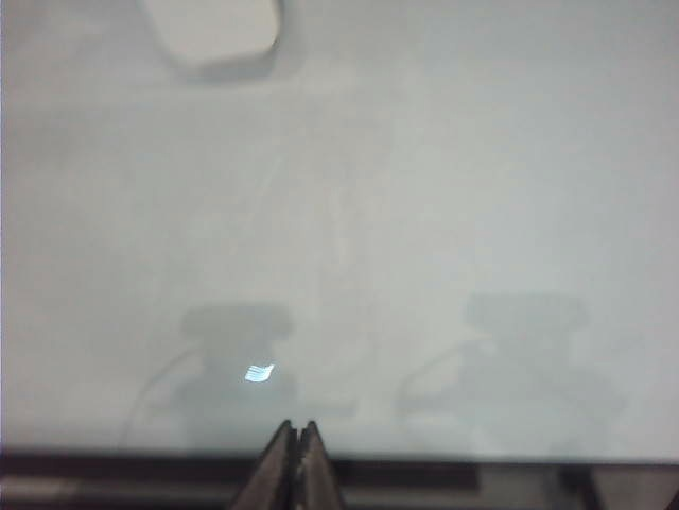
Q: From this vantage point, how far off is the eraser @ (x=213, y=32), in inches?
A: around 9.3 inches
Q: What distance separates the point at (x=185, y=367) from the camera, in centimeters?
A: around 27.0 centimeters
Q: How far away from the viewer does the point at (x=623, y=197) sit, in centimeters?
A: around 26.4 centimeters
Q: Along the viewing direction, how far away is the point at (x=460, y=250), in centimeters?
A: around 26.7 centimeters
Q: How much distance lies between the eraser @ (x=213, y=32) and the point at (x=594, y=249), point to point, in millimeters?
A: around 227 millimeters
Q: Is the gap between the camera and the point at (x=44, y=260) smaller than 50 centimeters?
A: yes
